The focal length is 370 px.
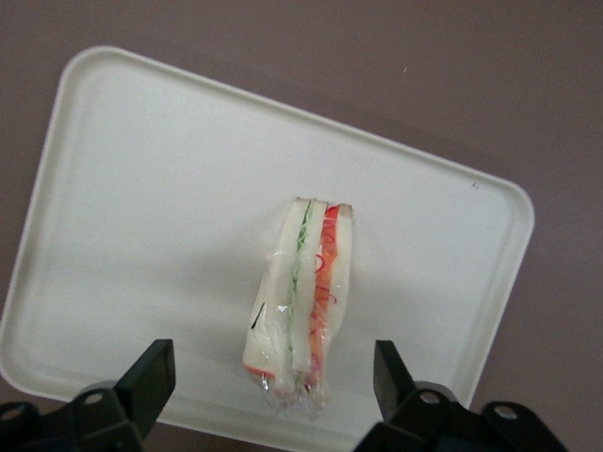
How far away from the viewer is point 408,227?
298 millimetres

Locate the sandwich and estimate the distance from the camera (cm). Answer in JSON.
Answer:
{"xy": [306, 293], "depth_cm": 24.5}

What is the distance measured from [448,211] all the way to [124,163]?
257mm

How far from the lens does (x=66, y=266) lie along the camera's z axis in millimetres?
277

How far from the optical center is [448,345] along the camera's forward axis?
1.025ft

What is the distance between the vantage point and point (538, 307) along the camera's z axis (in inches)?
12.49

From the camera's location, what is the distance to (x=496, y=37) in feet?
0.951

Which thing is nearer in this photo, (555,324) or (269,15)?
(269,15)

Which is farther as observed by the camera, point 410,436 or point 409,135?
point 409,135

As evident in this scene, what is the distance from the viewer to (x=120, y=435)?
84mm

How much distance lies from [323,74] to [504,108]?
151mm

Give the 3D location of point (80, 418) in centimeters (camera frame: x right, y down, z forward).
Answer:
(-6.0, 5.1, 9.8)

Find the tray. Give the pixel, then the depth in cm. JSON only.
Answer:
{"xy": [141, 188], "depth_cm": 27.7}

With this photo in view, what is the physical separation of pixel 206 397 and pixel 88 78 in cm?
26.2

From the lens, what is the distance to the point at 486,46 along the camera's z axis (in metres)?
0.290

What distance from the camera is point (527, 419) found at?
0.095 metres

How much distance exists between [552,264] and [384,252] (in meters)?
0.150

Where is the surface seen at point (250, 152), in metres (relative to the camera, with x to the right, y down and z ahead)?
(-0.041, -0.061, 0.281)

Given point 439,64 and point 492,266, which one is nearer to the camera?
point 439,64
